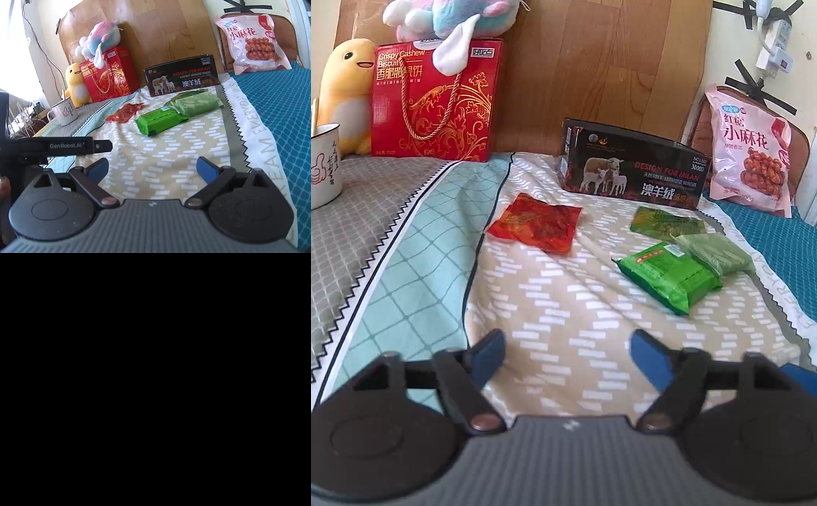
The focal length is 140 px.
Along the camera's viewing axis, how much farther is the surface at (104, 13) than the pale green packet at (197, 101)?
~23.7 centimeters
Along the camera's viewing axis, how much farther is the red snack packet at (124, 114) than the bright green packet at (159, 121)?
~10.4 centimeters
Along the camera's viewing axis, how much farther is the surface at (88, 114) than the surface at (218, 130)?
~24.8 centimeters
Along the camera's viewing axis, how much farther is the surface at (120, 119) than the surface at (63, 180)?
~23.8 centimeters
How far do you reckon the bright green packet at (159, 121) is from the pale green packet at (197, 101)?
~7.4 centimeters
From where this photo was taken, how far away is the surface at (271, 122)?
~14.7 centimeters
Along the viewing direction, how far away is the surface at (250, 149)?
~12.8 centimeters
